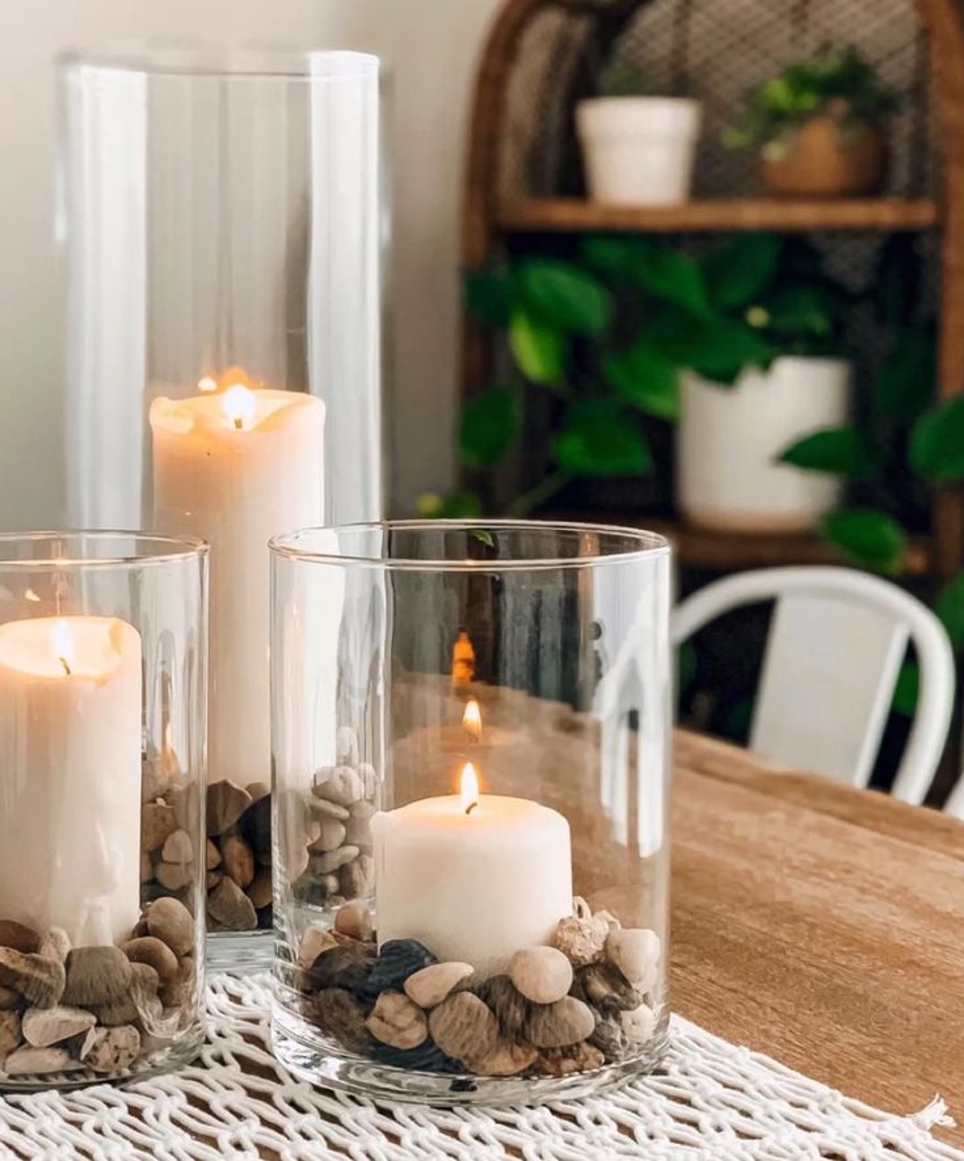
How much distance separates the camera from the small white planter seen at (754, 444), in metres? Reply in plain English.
Looking through the camera, the small white planter seen at (754, 444) is about 2.534m away.
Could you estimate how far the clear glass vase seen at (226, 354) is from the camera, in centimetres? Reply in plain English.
The clear glass vase seen at (226, 354) sits 128.2cm from the camera.
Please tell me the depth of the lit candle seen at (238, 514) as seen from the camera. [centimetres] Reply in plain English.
Looking through the camera, the lit candle seen at (238, 514) is about 125.3cm away.
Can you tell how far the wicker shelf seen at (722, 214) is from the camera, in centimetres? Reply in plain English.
The depth of the wicker shelf seen at (722, 214) is 248.1cm.
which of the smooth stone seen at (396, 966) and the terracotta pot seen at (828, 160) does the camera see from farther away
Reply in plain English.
For the smooth stone seen at (396, 966) versus the terracotta pot seen at (828, 160), the deeper object is the terracotta pot.
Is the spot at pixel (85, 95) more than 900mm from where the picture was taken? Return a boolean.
true
